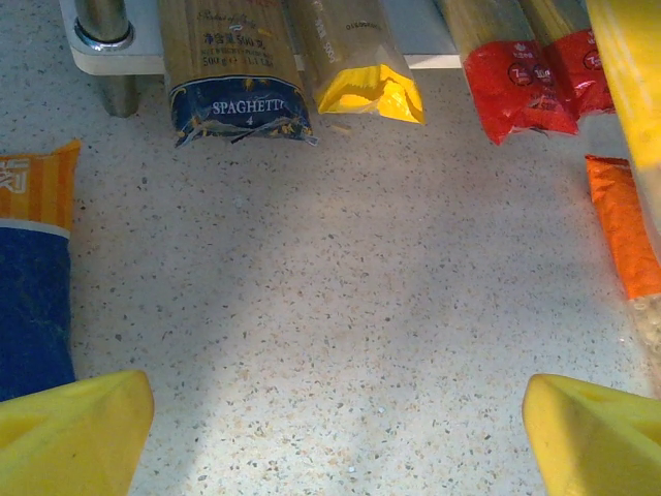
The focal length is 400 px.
### Should you shift left or right to be lined up with the shelf post at (103, 26)?
left

### Up or down, in the image from the gripper's camera, to point the fingers at the shelf post at (103, 26)?
up

### How far forward is the shelf post at (103, 26), measured from the fingertips along where the gripper points? Report lengths in centimeters. Number only.
18.0

